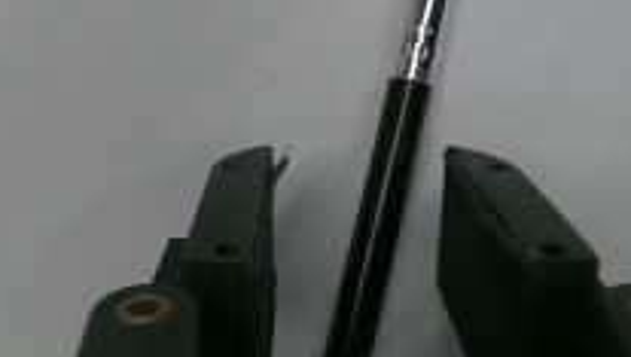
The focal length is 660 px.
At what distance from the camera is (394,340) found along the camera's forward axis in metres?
0.110

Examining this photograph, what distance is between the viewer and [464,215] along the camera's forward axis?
86 millimetres

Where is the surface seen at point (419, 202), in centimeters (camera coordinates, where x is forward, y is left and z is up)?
(11.4, -1.8, -0.4)

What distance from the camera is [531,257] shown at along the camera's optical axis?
0.070 metres

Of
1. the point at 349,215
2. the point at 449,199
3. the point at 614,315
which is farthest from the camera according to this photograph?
the point at 349,215

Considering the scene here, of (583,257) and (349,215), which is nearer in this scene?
(583,257)

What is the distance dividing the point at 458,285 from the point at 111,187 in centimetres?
6.5

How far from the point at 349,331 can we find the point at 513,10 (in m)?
0.063

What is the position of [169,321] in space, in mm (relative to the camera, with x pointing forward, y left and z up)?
(66, 15, -14)

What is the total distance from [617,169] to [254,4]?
7.0 cm

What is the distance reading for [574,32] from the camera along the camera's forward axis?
0.117 meters

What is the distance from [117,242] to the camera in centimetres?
11.8

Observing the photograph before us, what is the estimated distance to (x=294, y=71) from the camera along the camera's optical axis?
120 mm

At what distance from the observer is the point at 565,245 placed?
0.236 ft

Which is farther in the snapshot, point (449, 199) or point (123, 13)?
point (123, 13)

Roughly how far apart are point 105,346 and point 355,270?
5.5 centimetres

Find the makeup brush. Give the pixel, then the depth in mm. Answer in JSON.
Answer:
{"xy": [391, 178], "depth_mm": 112}

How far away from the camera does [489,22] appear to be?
118 mm
